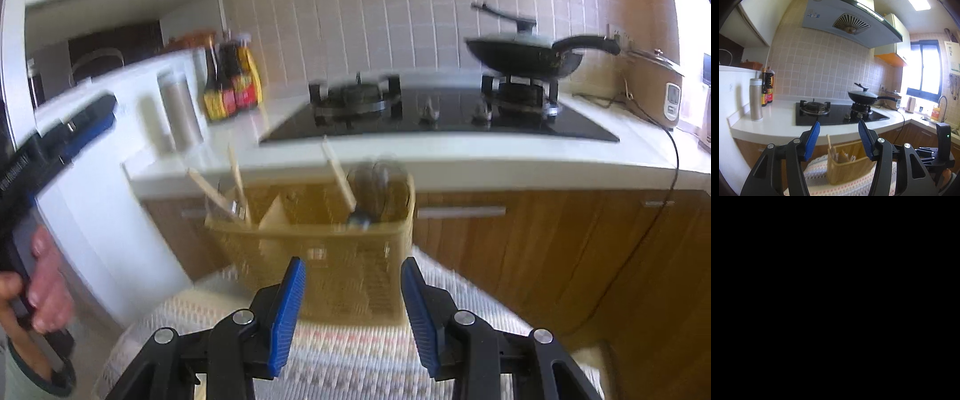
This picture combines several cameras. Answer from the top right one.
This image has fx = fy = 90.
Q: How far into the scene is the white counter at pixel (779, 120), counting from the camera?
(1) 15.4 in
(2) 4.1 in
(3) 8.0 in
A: 1
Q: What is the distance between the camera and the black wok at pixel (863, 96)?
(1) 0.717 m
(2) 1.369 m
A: 1
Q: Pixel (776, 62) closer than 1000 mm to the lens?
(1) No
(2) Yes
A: 2
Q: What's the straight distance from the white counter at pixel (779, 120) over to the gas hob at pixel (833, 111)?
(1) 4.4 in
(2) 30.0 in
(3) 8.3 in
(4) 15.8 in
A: 4
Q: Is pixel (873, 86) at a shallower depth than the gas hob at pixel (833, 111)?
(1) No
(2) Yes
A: 1
